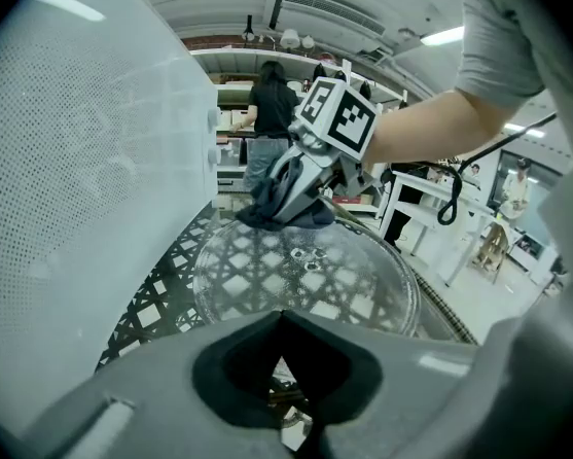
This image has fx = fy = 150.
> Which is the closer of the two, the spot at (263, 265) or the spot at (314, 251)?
the spot at (263, 265)
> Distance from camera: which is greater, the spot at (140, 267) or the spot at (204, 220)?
the spot at (204, 220)
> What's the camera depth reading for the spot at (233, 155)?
148.1 centimetres
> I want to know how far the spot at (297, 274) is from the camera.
17.8 centimetres
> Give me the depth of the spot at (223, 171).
153.3 centimetres
